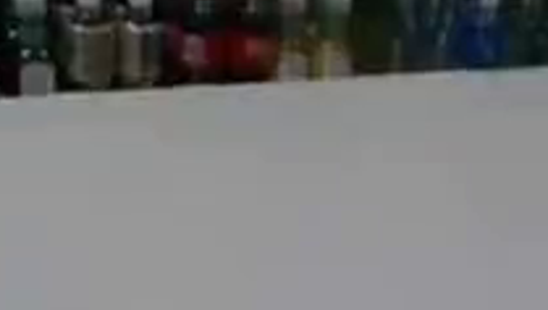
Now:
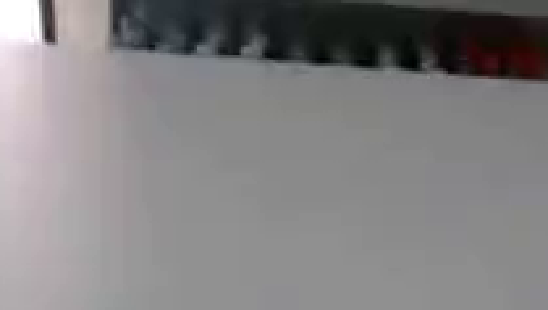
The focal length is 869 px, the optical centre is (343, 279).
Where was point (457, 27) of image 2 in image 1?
out of view
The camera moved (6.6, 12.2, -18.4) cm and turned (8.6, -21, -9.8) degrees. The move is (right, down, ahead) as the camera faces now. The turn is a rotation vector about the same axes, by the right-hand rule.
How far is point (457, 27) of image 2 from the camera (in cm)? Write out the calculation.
Same point in image 1: out of view, so can't triangulate
Estimated depth ≈ 150.3 cm
